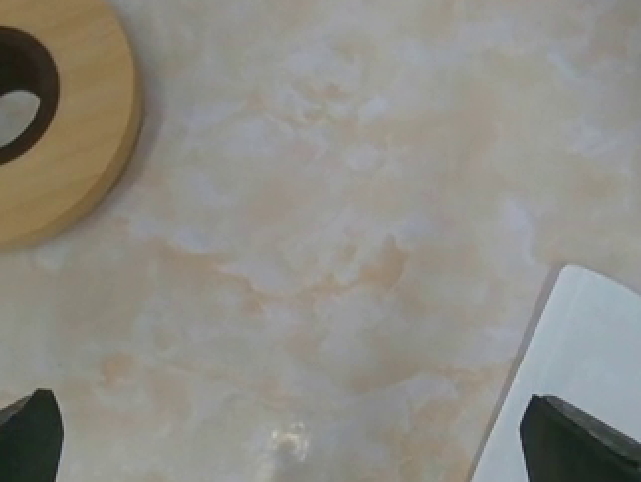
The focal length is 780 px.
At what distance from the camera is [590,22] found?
12.61 inches

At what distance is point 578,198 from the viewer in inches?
11.84

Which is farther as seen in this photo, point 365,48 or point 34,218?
point 365,48

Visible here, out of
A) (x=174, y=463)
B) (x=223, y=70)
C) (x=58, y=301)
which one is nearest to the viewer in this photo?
(x=174, y=463)

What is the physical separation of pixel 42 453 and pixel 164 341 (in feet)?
0.546

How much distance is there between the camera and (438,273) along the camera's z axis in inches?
11.73

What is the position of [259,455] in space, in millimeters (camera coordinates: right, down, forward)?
(-23, 80, 285)

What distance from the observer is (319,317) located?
0.298 m

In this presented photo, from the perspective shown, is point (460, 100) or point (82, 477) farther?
point (460, 100)

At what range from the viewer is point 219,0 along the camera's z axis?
1.116ft

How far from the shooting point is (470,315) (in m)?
0.292

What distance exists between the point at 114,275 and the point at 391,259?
11.0 centimetres

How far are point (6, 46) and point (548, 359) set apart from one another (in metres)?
0.243

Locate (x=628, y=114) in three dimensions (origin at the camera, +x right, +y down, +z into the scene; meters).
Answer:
(0.119, -0.049, 0.308)

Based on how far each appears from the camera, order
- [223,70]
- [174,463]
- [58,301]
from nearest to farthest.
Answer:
[174,463], [58,301], [223,70]

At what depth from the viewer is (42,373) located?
0.302 metres

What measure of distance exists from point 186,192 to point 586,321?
0.162 meters

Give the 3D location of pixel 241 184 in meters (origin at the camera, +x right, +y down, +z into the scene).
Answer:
(-0.032, -0.022, 0.316)

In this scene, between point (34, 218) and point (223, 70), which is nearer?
point (34, 218)

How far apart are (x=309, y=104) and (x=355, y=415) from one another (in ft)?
0.414

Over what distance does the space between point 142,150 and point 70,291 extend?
65mm

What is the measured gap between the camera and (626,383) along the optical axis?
0.902 feet

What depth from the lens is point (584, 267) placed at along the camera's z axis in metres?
0.293
